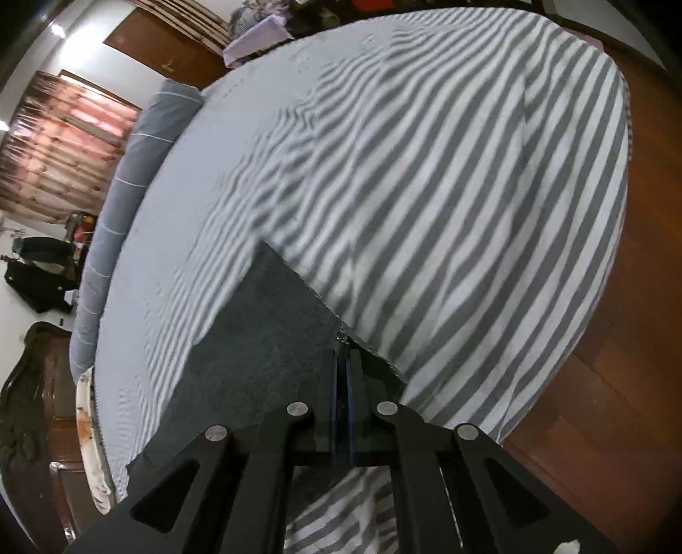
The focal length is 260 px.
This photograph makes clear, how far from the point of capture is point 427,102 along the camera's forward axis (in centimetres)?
14.5

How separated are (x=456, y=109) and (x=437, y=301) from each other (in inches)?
5.12

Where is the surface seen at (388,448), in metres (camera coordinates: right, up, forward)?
(0.014, -0.045, 0.062)

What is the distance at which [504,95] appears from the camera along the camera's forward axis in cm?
11.3

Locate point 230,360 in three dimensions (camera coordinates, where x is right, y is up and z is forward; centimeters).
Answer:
(-8.2, -5.4, 18.1)

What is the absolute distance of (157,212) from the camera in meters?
0.474

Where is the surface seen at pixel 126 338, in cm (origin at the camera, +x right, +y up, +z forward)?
(-44.4, -10.2, 40.7)

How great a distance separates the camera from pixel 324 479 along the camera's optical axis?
12.9cm

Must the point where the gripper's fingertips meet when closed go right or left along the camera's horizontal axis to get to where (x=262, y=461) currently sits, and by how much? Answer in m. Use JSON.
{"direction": "left", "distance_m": 0.020}

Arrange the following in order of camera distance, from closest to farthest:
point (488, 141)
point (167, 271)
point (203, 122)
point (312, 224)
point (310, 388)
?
point (310, 388) → point (488, 141) → point (312, 224) → point (167, 271) → point (203, 122)

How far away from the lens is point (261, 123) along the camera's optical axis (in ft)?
0.928

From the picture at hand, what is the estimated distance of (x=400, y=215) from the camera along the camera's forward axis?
13.9cm

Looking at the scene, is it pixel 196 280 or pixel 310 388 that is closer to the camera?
pixel 310 388

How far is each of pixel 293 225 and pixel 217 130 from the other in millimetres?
403

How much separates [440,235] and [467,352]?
0.060 meters

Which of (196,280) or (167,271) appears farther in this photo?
(167,271)

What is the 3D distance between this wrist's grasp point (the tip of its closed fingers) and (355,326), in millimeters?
21

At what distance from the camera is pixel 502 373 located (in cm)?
9.8

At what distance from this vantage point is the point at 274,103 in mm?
288

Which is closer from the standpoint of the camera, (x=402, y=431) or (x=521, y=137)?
(x=402, y=431)

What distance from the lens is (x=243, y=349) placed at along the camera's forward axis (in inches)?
6.99

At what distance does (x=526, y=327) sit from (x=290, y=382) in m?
0.123

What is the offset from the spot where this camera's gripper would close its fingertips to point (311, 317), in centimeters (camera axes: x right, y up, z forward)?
(-1.7, 2.0, 2.5)

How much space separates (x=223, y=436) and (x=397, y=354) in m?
0.089

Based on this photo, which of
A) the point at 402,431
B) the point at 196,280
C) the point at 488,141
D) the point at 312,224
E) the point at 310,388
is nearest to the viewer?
the point at 402,431

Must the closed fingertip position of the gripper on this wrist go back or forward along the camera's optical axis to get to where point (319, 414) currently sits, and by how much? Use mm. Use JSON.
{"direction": "back", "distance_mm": 51}

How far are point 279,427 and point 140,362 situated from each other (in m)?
0.399
